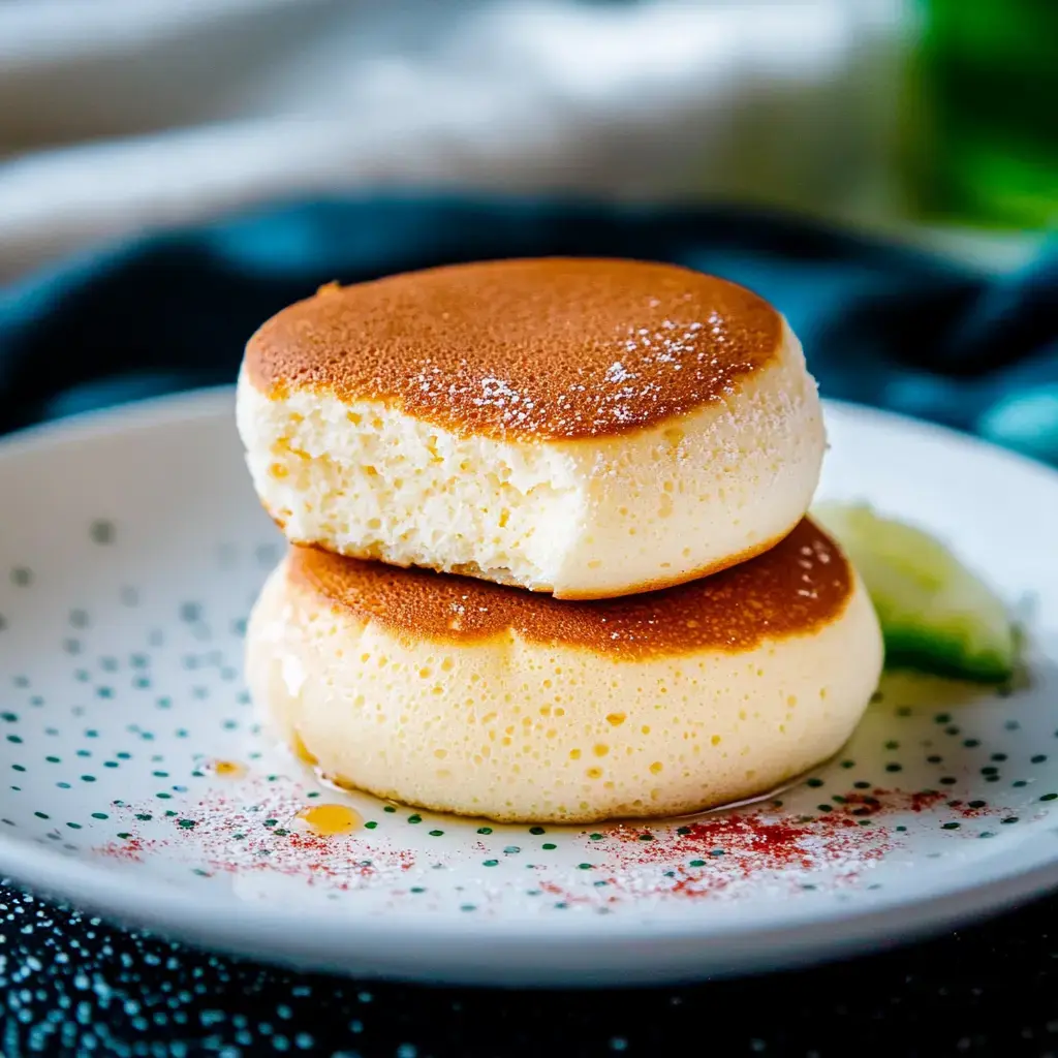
<question>Between the lime wedge at (924, 598) and the bottom pancake at (564, 684), what's the distance? Tell me briefly.</question>
<answer>approx 0.083 m</answer>
<question>Estimate the camera's range to the lime wedge. Tell me briefly.</question>
<answer>Maybe 0.395 m.</answer>
<question>Please determine how far apart the spot at pixel (327, 646) and the spot at pixel (633, 296) are. Tell me briefly.</question>
<answer>About 0.075 m apart.</answer>
<question>What is the Euclidean distance between the spot at pixel (767, 773) and the spot at pixel (797, 823)? Tell me briefly.</question>
<answer>Around 0.011 m, point to point.</answer>
<question>Tell me the distance from the viewpoint to the bottom pancake at (564, 684). Answer in a sentence.</question>
<answer>I'd say 0.341 m.</answer>
<question>Where along the depth axis is the spot at pixel (327, 646), counting from the camera? Tell me briefly.</question>
<answer>Looks like 0.354 m.</answer>
<question>Depth estimate for the spot at pixel (797, 823), please. Tell me briefly.</question>
<answer>About 0.341 m.</answer>
